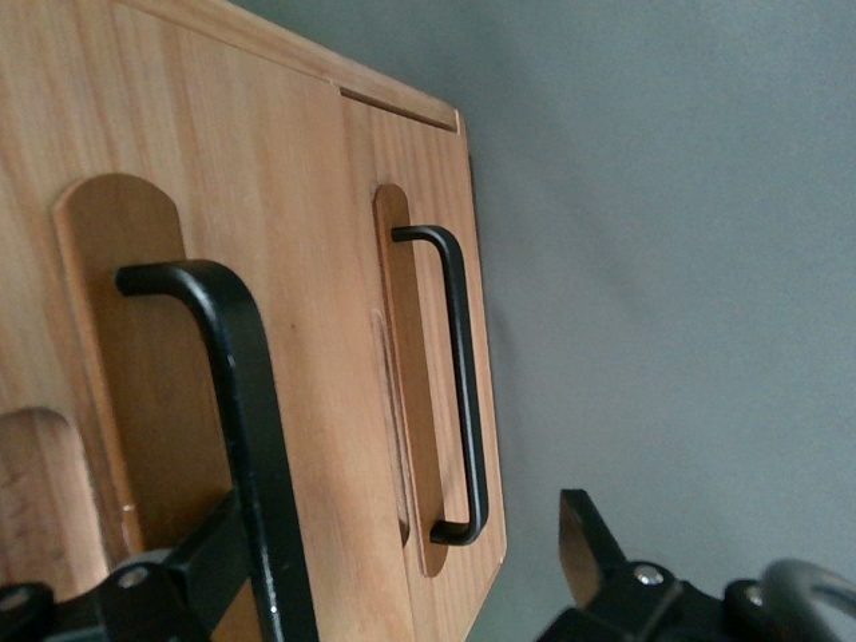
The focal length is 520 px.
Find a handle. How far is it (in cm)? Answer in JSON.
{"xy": [218, 300], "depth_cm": 10.3}
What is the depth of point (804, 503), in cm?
31.7
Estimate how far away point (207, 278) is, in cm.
10.4
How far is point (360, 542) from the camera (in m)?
0.200
